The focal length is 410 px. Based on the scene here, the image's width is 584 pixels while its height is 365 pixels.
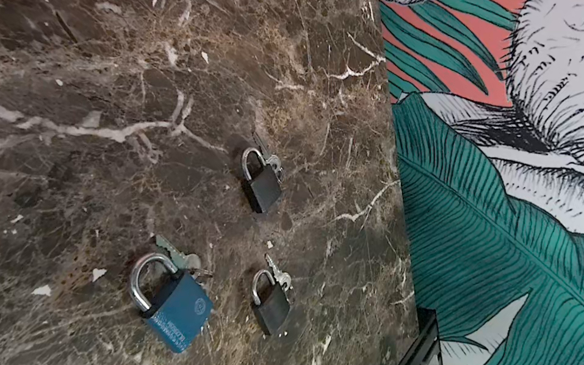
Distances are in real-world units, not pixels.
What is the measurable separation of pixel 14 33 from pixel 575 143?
0.623 m

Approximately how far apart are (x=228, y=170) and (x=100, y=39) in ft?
0.402

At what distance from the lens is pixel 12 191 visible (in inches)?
9.01

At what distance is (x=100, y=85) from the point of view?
267mm

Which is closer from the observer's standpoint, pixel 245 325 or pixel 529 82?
pixel 245 325

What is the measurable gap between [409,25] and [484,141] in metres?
0.219

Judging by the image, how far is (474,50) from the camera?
0.601 m

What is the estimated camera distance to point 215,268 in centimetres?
32.8

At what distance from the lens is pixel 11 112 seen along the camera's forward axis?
0.757ft

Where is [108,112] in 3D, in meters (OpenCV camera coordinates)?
(-0.108, -0.041, 0.269)

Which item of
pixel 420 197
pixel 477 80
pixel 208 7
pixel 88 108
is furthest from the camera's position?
pixel 420 197

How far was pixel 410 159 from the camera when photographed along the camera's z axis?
68.9 cm

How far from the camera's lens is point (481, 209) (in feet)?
2.056

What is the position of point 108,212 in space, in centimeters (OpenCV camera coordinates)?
(-10.6, 1.6, 26.7)

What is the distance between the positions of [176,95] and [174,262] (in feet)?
0.359

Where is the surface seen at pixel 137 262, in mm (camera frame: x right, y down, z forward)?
(-91, 45, 270)

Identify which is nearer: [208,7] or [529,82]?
[208,7]

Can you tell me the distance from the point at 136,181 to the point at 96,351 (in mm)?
95

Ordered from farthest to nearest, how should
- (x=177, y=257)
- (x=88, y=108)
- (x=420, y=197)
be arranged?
(x=420, y=197) → (x=177, y=257) → (x=88, y=108)

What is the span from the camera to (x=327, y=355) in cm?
43.6

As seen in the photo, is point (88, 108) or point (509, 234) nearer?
point (88, 108)

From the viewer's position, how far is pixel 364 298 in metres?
0.510

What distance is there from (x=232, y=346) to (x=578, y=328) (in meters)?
0.536
